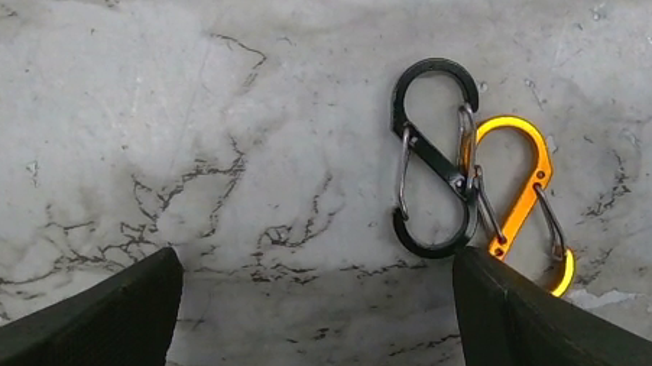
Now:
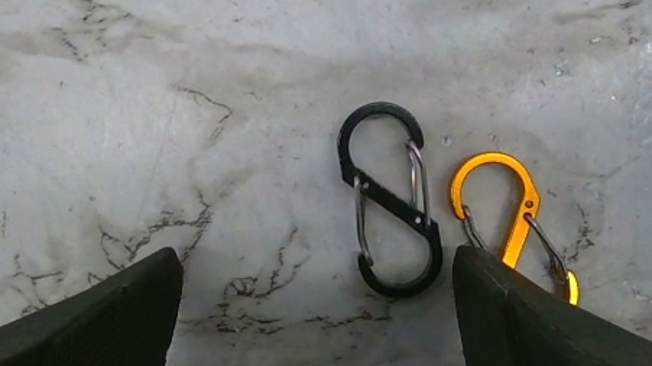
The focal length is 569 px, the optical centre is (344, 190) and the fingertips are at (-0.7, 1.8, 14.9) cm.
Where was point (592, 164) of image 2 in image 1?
[628, 109]
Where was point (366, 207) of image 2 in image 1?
[408, 164]
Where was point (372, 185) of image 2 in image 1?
[418, 139]
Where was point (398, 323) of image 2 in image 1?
[433, 271]
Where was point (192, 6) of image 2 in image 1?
out of view
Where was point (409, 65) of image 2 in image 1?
[445, 10]
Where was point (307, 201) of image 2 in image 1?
[342, 148]
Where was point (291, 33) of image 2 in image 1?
out of view
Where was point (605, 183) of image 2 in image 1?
[641, 128]
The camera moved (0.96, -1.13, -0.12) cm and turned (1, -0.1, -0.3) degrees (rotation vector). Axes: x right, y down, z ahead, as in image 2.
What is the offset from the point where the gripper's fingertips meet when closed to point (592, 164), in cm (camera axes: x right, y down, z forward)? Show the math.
Same point in image 1: (628, 109)
Lens distortion: small
With the camera's turn undone = (628, 109) rotated by (-1, 0.1, 0.3) degrees = (629, 121)
Shift in y = 121 - 164 = -43 px
Pixels from centre = 121 - 190 = -69 px
Depth = (focal length · move down - pixels from centre · move ahead) / shift = (569 · (-1.13) - (-69) · (-0.12)) / (-43) = (-642.97 - 8.28) / (-43) = -651.25 / (-43) = 15.1 cm
Right of the camera = (x - centre x) · depth / focal length = (592 - 344) · 15.1 / 569 = 6.6 cm
Down from the camera = (y - centre y) · depth / focal length = (164 - 190) · 15.1 / 569 = -0.7 cm
Offset = (right, down, depth) - fingertips = (6.6, -0.7, 15.1) - (-0.7, 1.8, 14.9) = (7.3, -2.5, 0.2) cm
Between the fingers? no
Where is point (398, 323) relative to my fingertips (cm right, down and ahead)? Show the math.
Same point in image 1: (433, 271)
Lens distortion: small
With the camera's turn undone = (433, 271) rotated by (-1, 0.1, 0.3) degrees = (434, 282)
Shift in y = 282 - 323 = -41 px
Pixels from centre = 282 - 190 = 92 px
Depth = (focal length · move down - pixels from centre · move ahead) / shift = (569 · (-1.13) - 92 · (-0.12)) / (-41) = (-642.97 - (-11.04)) / (-41) = -631.93 / (-41) = 15.4 cm
Right of the camera = (x - centre x) · depth / focal length = (398 - 344) · 15.4 / 569 = 1.5 cm
Down from the camera = (y - centre y) · depth / focal length = (323 - 190) · 15.4 / 569 = 3.6 cm
Offset = (right, down, depth) - fingertips = (1.5, 3.6, 15.4) - (-0.7, 1.8, 14.9) = (2.2, 1.8, 0.5) cm
Between the fingers? maybe
